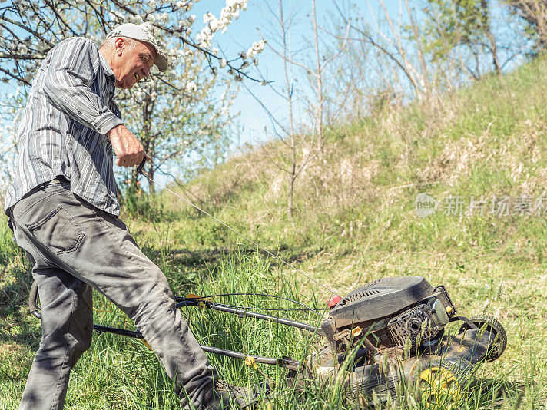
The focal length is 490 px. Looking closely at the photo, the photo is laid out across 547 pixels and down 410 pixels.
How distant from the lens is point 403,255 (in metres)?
5.58

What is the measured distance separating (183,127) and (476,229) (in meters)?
5.41

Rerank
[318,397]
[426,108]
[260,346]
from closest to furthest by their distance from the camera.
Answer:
[318,397]
[260,346]
[426,108]

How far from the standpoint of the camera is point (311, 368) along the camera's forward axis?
7.11ft

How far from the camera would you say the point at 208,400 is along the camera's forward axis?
214cm

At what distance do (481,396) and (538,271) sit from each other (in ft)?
9.81

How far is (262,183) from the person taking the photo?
8.73m

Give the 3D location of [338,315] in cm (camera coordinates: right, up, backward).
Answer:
(32, -54, -241)

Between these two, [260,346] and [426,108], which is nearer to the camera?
[260,346]

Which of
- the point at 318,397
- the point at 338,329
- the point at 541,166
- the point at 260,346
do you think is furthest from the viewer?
the point at 541,166

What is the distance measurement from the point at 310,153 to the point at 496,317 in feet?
12.6

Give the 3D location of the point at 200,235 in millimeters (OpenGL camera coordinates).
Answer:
(-1027, -425, -6904)

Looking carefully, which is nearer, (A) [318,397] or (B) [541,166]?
(A) [318,397]

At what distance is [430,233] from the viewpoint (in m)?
5.83

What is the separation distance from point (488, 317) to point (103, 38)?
6.83 metres

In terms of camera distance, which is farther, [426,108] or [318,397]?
[426,108]

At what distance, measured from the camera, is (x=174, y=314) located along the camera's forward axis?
7.18ft

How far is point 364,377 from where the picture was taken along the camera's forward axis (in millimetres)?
2258

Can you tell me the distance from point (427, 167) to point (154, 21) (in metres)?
4.14

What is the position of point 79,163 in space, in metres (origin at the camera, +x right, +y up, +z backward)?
(-0.90, 0.19, -2.30)

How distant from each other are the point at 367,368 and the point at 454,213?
4.20 m

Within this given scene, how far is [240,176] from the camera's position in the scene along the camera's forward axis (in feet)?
30.3

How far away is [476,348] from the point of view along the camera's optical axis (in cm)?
240
